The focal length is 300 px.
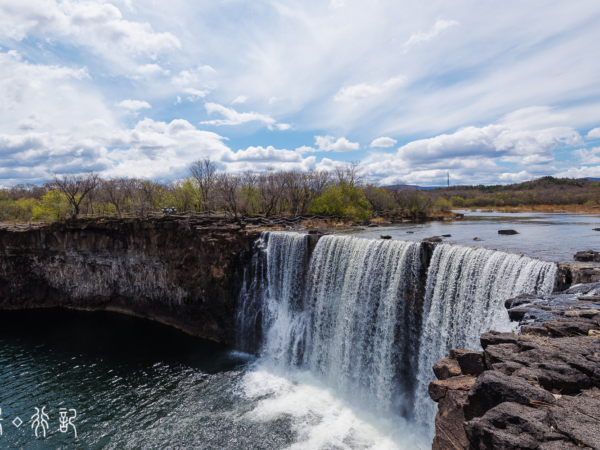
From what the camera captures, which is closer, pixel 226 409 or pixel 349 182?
pixel 226 409

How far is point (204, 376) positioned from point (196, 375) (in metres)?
0.60

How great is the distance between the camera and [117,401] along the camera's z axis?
16.8 m

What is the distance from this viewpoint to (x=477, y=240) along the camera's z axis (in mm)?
21399

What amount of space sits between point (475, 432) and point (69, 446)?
17556mm

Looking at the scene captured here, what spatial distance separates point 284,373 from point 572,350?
16.9 metres

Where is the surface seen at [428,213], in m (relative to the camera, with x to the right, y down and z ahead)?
(21.42, -1.97, 51.09)

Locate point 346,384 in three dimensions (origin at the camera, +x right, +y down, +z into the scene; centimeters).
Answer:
(266, 909, 1730)

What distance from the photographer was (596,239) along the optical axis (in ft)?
69.1

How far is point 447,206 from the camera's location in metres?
57.3

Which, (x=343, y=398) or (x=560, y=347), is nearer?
(x=560, y=347)

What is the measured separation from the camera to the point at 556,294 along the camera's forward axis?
11064 mm

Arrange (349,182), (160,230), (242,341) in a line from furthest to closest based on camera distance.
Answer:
(349,182)
(160,230)
(242,341)

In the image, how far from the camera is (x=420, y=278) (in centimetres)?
1566

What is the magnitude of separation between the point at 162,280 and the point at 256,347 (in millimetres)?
12812

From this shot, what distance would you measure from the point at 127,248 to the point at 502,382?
1344 inches

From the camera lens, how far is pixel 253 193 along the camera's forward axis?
150ft

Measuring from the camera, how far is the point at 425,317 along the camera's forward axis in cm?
1492

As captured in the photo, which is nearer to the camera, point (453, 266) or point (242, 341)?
point (453, 266)

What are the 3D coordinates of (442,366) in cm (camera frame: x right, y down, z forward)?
(345, 345, 741)

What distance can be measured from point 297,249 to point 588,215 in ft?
146

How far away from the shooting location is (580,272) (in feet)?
39.4

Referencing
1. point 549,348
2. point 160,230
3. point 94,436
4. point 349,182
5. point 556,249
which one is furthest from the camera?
point 349,182
